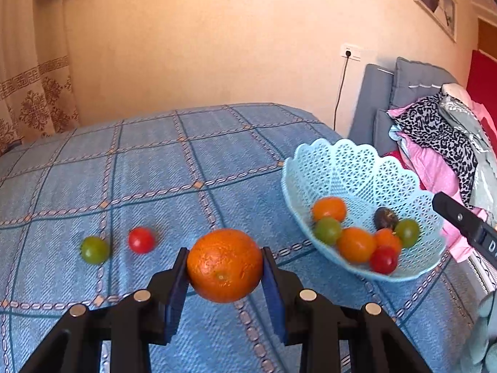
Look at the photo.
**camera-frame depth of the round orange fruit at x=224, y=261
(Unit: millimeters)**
I'd estimate 96 mm.

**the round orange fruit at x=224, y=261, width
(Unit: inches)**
That'd be about 1.4 in.

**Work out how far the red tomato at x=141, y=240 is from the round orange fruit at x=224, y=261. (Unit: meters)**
About 0.131 m, straight-line.

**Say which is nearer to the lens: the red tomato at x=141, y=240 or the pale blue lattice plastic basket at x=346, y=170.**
Should be the red tomato.

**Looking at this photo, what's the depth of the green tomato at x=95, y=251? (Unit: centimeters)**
The depth is 18.3 cm.

